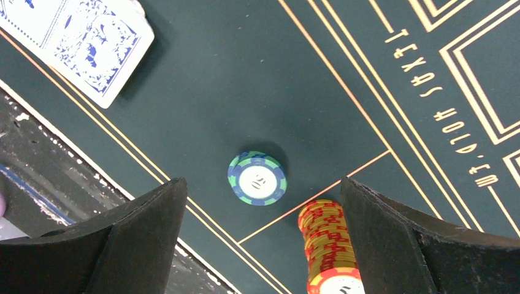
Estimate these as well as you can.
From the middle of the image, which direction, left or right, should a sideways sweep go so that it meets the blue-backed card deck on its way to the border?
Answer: left
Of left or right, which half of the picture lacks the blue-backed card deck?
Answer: right
